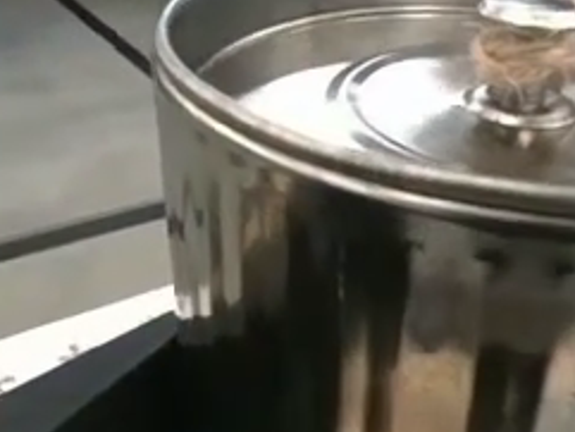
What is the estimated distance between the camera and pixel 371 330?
64 mm

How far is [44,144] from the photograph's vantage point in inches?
93.58

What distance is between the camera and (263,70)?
9.8 cm

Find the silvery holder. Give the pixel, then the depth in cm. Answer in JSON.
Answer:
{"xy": [535, 261], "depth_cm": 5.6}

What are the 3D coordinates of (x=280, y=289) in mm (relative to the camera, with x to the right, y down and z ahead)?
(0, 6, 68)

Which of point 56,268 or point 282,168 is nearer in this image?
point 282,168

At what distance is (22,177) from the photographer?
7.242ft

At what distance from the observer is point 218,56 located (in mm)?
95

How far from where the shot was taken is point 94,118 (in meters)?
2.562

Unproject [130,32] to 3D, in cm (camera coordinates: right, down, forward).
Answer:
(-60.0, -72.0, 316.0)

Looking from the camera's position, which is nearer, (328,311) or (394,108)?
(328,311)

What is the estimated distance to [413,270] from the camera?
2.37 inches

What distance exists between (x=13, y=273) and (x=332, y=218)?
1906mm

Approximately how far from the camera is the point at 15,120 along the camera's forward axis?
8.215ft

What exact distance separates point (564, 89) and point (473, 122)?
0.012 metres

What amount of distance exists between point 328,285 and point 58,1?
3.675 metres
